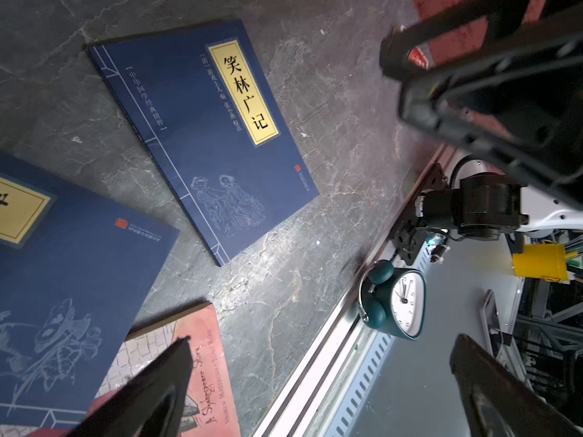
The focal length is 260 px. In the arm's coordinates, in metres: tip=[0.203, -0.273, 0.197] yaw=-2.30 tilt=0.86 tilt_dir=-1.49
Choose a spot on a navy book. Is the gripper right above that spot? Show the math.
Navy book: at (185, 79)
Where the gripper would land: (189, 283)
Offset right in the picture ≈ -0.015 m
Offset up in the picture ≈ 0.167 m
Picture right, in the arm's axes = (cos(yaw), sin(yaw)) = (cos(-2.30), sin(-2.30)) = (-0.666, -0.746)
Picture up, in the arm's axes = (-sin(yaw), cos(yaw)) = (0.746, -0.666)
Move = offset right × picture right + offset up × picture up = -0.015 × (-0.666, -0.746) + 0.167 × (0.746, -0.666) = (0.135, -0.100) m
Target = tip + move = (0.203, -0.273) + (0.135, -0.100) = (0.338, -0.373) m
Length of the move = √(0.135² + (-0.100)²) = 0.168 m
Lined up (within 0.02 m)? 0.168 ≥ 0.02, so no
